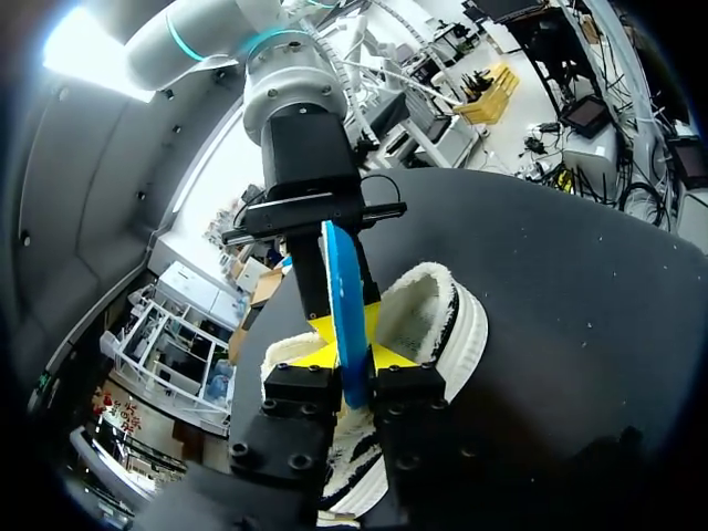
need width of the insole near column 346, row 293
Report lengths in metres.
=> That'd be about 0.013 metres.
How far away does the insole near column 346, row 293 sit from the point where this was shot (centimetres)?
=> 9.4 centimetres, roughly.
